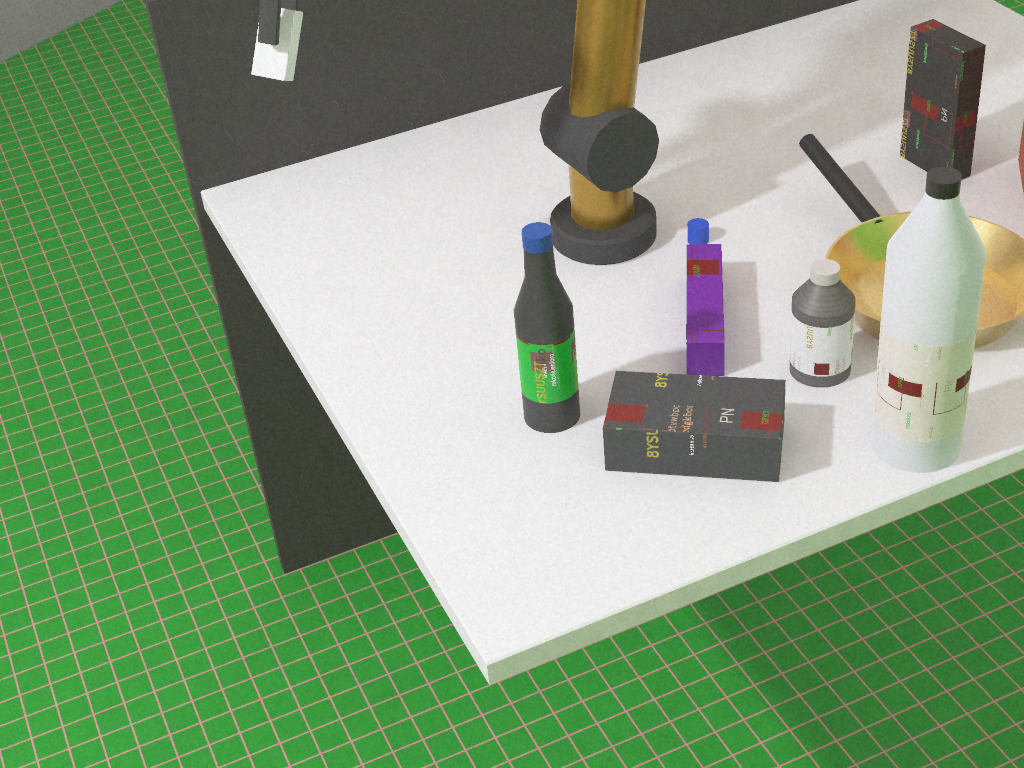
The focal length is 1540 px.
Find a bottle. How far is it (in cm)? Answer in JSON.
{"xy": [928, 330], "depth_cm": 141.0}
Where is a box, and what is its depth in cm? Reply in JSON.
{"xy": [281, 53], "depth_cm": 152.7}
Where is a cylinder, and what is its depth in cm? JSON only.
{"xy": [698, 231], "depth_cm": 185.0}
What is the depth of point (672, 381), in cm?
156.9
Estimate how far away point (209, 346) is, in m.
3.02
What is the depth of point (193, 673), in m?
2.35
